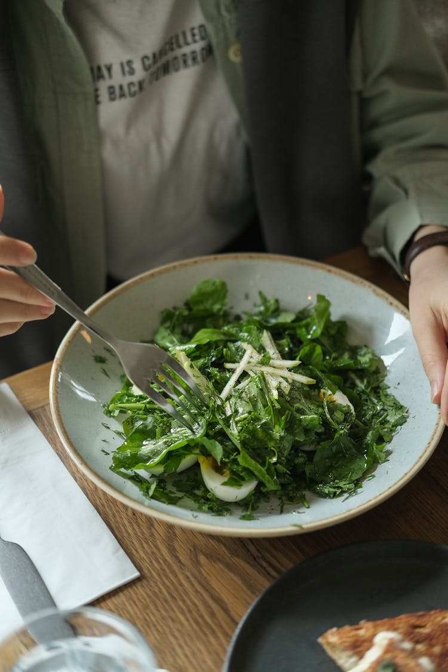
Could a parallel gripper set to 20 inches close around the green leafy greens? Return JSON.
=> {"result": true}
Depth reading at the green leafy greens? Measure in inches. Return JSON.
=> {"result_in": 24.8}
